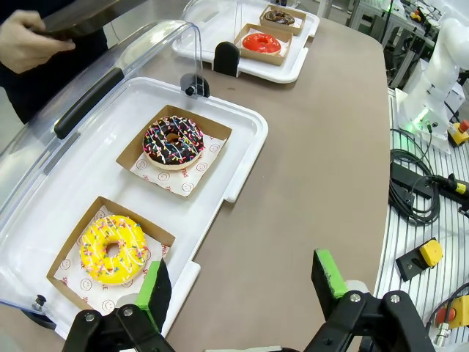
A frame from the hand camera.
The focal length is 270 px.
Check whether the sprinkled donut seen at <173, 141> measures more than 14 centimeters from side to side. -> No.
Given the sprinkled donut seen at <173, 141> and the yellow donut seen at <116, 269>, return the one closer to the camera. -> yellow donut
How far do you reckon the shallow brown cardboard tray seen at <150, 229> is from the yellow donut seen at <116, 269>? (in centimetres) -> 7.2
